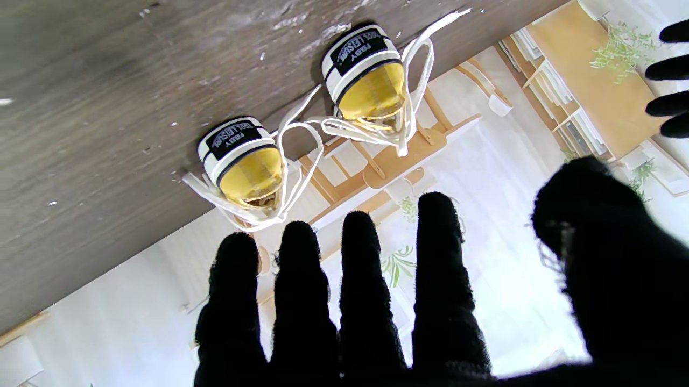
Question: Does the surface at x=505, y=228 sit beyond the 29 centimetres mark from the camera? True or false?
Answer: True

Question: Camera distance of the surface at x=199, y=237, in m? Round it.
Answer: ~0.51 metres

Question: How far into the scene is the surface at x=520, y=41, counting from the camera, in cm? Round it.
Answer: ~58 centimetres

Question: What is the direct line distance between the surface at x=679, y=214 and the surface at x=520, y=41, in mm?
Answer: ~468 millimetres

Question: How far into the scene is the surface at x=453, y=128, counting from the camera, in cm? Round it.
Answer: ~56 centimetres

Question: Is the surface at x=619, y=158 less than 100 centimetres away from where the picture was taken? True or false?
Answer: True

